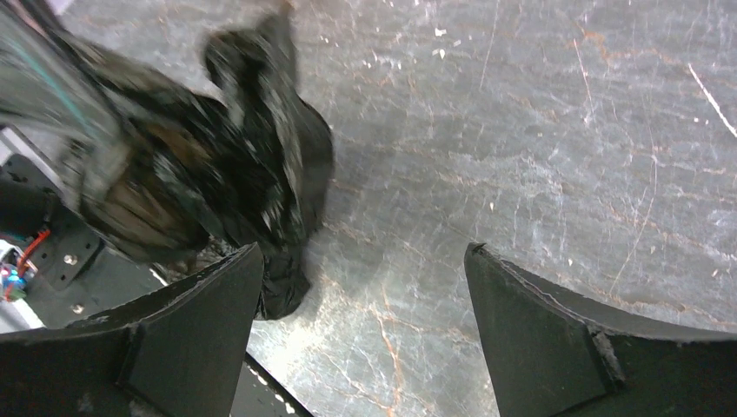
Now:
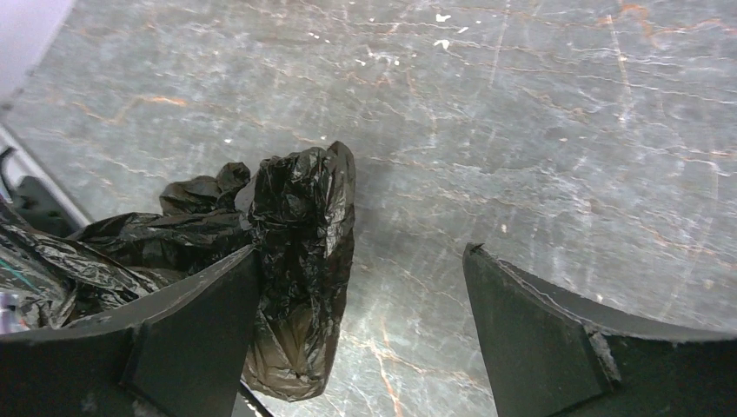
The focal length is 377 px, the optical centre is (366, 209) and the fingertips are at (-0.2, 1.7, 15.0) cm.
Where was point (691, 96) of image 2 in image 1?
[636, 105]
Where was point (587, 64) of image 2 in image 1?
[558, 77]
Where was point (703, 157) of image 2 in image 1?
[646, 152]
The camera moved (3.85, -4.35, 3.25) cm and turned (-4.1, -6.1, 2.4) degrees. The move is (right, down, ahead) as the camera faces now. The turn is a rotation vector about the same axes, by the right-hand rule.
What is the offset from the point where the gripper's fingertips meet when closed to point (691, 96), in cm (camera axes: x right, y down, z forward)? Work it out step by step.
In image 1: (636, 105)
Lens distortion: small
Without the rotation = (636, 105) rotated by (4.1, 6.1, -2.4) degrees = (704, 51)
Shift in y = 51 - 96 = -45 px
Pixels from centre = 51 - 209 = -158 px
Depth = (focal length * move down - pixels from centre * move ahead) / shift = (377 * (-4.35) - (-158) * 3.25) / (-45) = (-1639.95 - (-513.5)) / (-45) = -1126.45 / (-45) = 25.0 cm
Right of the camera ≈ 21.8 cm
Down from the camera ≈ -7.6 cm
Offset = (right, down, depth) - fingertips = (21.8, -7.6, 25.0) - (-0.2, 1.7, 15.0) = (22.0, -9.3, 10.0) cm
Between the fingers? no
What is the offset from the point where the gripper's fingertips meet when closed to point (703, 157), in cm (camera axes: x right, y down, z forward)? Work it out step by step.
In image 1: (646, 152)
Lens distortion: small
Without the rotation = (646, 152) rotated by (4.1, 6.1, -2.4) degrees = (715, 103)
Shift in y = 103 - 157 = -54 px
Pixels from centre = 103 - 209 = -106 px
Depth = (focal length * move down - pixels from centre * move ahead) / shift = (377 * (-4.35) - (-106) * 3.25) / (-54) = (-1639.95 - (-344.5)) / (-54) = -1295.45 / (-54) = 24.0 cm
Right of the camera ≈ 21.7 cm
Down from the camera ≈ -3.4 cm
Offset = (right, down, depth) - fingertips = (21.7, -3.4, 24.0) - (-0.2, 1.7, 15.0) = (21.9, -5.1, 9.0) cm
Between the fingers? no
